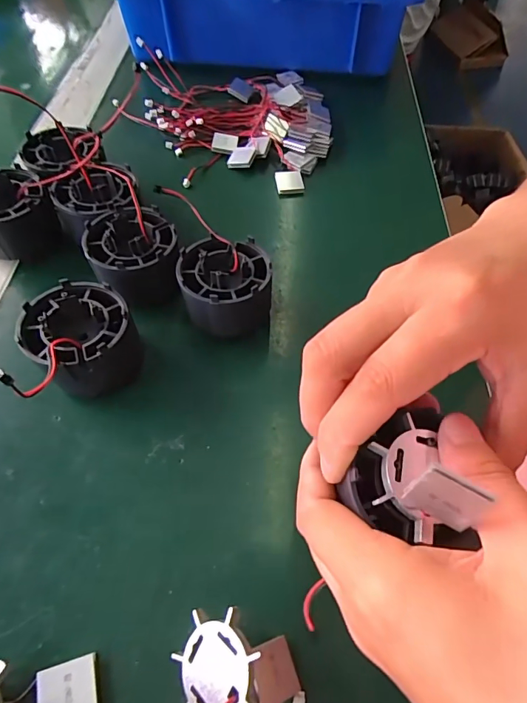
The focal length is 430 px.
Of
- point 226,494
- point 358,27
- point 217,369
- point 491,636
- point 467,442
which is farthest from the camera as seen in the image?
point 358,27

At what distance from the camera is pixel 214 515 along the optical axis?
20.3cm

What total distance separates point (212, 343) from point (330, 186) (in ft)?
0.601

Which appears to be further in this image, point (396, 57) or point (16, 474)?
point (396, 57)

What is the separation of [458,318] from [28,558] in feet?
0.674

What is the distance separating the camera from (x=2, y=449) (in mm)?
224

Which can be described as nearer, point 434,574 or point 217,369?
point 434,574

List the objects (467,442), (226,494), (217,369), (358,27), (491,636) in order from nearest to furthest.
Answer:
(491,636) → (467,442) → (226,494) → (217,369) → (358,27)

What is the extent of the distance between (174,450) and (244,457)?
0.118 feet

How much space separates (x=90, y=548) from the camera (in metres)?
0.196

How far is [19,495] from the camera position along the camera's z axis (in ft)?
0.689

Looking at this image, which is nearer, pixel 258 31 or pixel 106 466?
pixel 106 466

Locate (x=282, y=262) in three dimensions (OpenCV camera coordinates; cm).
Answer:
(1.4, -6.1, 30.0)

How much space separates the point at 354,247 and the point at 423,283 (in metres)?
0.181

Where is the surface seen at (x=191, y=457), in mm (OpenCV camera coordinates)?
(-36, 55, 220)

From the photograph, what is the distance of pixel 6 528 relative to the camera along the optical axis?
202 millimetres

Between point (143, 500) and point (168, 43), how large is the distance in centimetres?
42.3

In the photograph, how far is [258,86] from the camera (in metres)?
0.420

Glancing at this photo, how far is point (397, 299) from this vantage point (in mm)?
142

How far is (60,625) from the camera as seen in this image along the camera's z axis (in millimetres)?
179

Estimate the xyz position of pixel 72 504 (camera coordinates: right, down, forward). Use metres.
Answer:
(-0.090, 0.073, 0.207)

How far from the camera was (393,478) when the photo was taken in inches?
5.42

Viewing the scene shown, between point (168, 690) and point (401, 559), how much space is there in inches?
4.54
